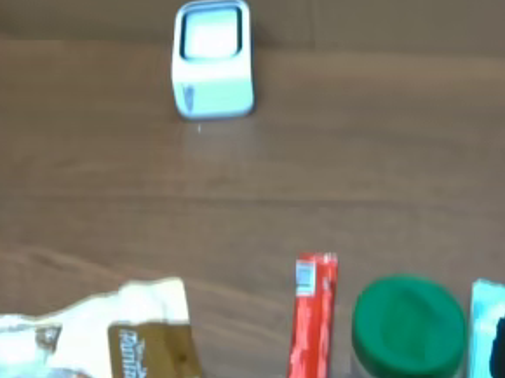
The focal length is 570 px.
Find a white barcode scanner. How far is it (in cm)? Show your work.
Location: (213, 46)
Edge pixels: (208, 1), (214, 117)
Size in pixels = √((214 − 208)² + (117 − 1)²) = 116 px
True size ≈ 14.3 cm
Distance from the camera = focal length × true size ÷ size in pixels = 570 × 14.3 ÷ 116 = 70.3 cm
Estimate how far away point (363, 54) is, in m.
0.718
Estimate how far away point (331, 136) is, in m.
0.601
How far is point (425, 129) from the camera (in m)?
0.589
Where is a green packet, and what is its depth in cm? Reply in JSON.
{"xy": [486, 305], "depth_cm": 40.8}
